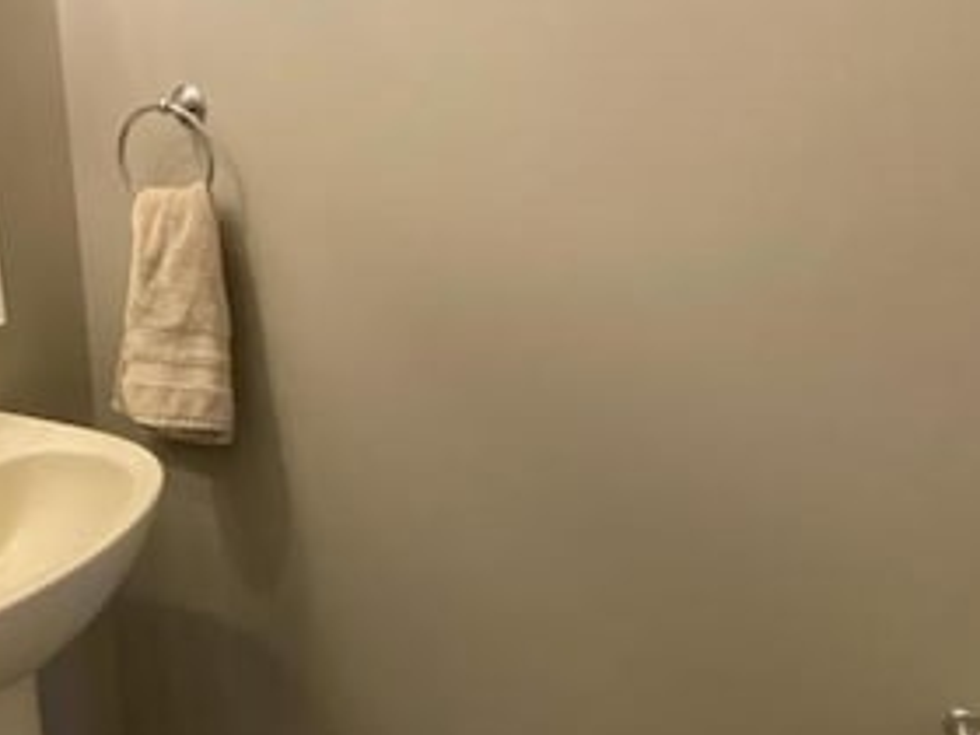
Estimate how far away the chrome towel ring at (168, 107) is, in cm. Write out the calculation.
Edges: (197, 86), (128, 190)
Real span ≈ 18.3 cm
Span in pixels = sqrt((197 - 128)^2 + (190 - 86)^2) = 125 px
Focal length ≈ 1000 px
Depth = focal length * real span / span in pixels = 1000 * 18.3 / 125 = 146.4 cm
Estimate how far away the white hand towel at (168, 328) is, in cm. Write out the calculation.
Edges: (174, 184), (174, 439)
Real span ≈ 37.3 cm
Span in pixels = 439 - 184 = 255 px
Depth = focal length * real span / span in pixels = 1000 * 37.3 / 255 = 146.3 cm
